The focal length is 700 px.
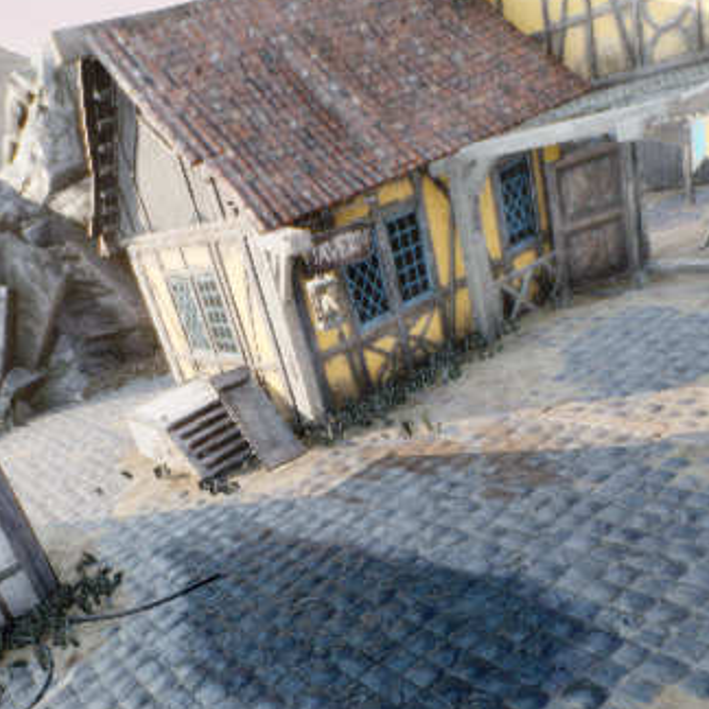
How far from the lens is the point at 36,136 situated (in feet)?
53.6

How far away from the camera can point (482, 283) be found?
11454 millimetres

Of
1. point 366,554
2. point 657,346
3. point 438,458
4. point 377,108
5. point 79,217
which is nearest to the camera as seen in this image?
point 366,554

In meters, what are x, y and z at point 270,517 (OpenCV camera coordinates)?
(-1.00, 1.94, 8.05)

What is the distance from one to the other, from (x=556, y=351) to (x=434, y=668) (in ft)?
21.0

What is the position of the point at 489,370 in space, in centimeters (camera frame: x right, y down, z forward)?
(188, 32, 1070)

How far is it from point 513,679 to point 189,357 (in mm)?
8427

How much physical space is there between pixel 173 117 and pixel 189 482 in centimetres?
475

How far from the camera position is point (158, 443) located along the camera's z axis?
33.5ft

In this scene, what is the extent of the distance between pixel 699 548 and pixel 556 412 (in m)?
3.04

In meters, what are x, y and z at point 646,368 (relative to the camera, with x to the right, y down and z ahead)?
(3.53, 0.28, 9.46)

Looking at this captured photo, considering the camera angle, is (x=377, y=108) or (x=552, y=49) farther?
(x=552, y=49)

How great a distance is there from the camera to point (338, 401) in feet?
33.4

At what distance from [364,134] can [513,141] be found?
75.4 inches

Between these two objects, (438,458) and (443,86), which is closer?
(438,458)

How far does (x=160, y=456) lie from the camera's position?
10.4 meters

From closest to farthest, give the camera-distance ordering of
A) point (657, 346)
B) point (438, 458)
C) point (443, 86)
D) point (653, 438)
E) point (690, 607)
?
point (690, 607)
point (653, 438)
point (438, 458)
point (657, 346)
point (443, 86)

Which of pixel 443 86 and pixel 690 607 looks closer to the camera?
pixel 690 607

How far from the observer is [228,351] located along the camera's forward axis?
430 inches

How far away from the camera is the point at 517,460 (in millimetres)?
8006

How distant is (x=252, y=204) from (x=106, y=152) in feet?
11.3

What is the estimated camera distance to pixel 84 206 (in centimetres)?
1596

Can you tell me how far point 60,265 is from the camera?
1593cm
